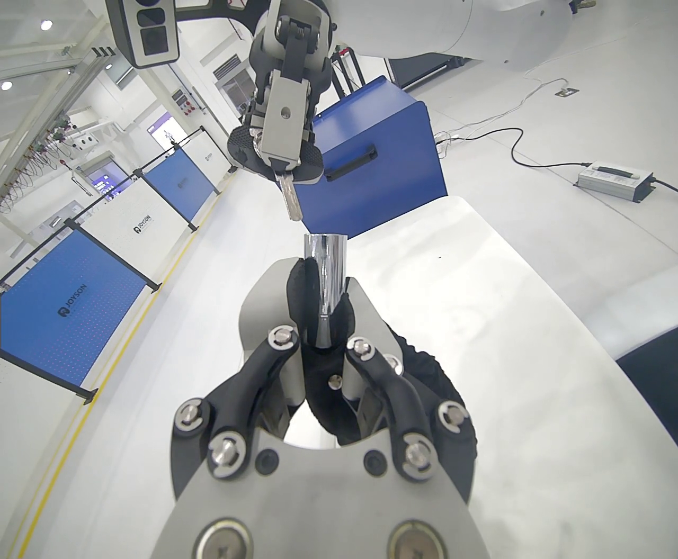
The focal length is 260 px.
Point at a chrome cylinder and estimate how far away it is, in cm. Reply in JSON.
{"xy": [326, 249], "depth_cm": 10.9}
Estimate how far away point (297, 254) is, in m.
2.058
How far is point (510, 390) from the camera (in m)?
0.308
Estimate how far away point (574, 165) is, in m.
1.265
